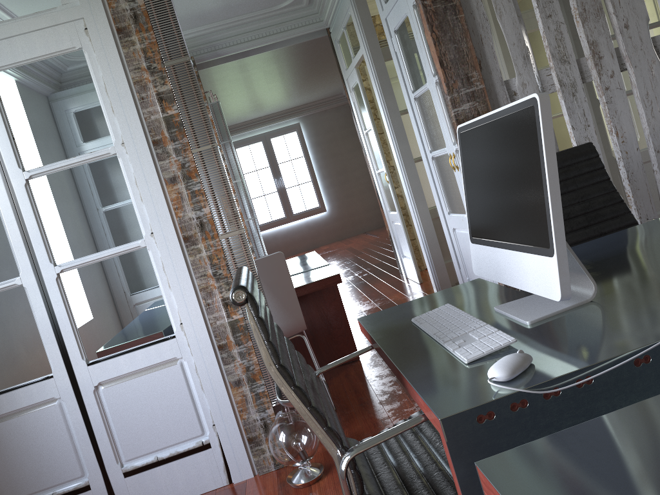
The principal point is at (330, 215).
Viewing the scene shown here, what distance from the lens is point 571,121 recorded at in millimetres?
2682

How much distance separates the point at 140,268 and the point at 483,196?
1676 millimetres

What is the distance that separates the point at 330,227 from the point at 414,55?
28.7 feet

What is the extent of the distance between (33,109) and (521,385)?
2342mm

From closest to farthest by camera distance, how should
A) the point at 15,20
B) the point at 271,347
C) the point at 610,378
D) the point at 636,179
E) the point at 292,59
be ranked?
the point at 610,378
the point at 271,347
the point at 15,20
the point at 636,179
the point at 292,59

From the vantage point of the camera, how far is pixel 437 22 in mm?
2558

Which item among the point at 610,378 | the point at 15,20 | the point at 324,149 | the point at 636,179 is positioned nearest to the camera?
the point at 610,378

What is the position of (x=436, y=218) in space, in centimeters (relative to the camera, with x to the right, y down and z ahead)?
(94, 2, 502)

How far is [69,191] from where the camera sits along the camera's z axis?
8.26 ft

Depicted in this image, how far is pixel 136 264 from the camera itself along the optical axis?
2.55m

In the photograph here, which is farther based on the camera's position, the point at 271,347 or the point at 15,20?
the point at 15,20

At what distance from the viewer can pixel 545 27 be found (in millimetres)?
2661

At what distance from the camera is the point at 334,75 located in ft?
32.8

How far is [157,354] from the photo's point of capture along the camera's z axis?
2553mm

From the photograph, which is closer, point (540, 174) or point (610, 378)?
point (610, 378)

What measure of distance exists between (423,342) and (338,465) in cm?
37

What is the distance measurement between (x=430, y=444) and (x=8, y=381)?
1.96 metres

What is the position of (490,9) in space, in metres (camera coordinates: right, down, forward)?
(1.41, -1.81, 5.03)

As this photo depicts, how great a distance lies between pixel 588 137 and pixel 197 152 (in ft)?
5.96

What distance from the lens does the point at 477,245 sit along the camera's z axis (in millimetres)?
1546

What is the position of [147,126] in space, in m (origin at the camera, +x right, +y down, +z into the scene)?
(-0.81, -0.40, 2.54)

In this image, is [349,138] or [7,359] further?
[349,138]

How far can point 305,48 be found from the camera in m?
7.52
